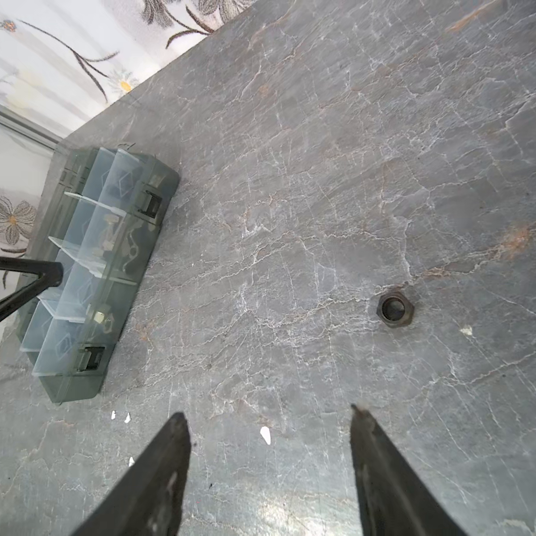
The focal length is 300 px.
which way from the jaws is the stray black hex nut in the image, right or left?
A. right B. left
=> A
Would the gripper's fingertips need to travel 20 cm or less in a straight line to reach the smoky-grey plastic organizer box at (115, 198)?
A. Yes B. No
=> B
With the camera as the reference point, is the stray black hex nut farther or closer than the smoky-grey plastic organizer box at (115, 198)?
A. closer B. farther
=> A
